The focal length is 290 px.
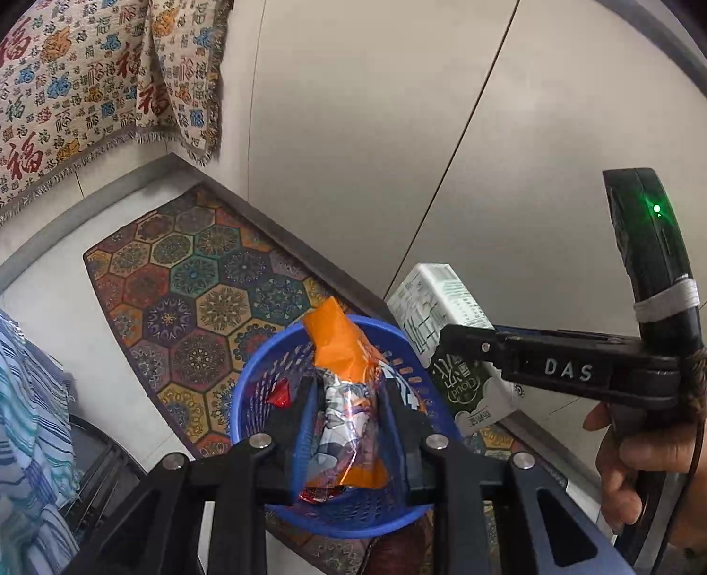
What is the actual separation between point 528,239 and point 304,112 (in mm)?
385

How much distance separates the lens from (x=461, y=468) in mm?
63

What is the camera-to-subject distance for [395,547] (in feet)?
1.030

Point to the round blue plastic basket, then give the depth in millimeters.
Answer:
(258, 374), 265 millimeters

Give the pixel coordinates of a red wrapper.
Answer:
[279,393]

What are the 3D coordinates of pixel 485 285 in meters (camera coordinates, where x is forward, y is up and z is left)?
(0.391, 0.005, -0.193)

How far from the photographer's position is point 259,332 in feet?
1.800

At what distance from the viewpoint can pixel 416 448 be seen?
0.247 ft

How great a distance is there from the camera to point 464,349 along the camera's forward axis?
0.144 m

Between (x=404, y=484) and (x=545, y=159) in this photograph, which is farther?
(x=545, y=159)

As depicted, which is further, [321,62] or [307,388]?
[321,62]

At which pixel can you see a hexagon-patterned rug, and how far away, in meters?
(187, 275), 0.593 meters

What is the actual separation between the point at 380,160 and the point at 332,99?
12.2 centimetres

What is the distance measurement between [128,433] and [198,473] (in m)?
0.504

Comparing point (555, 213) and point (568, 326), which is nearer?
point (555, 213)

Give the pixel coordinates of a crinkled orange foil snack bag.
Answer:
(338, 346)

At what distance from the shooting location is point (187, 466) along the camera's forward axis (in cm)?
5.9

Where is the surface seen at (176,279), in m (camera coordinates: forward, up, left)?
(0.577, 0.024, 0.408)

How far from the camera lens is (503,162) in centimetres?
28.4

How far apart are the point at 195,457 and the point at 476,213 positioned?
22.50 inches

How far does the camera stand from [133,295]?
52.0cm
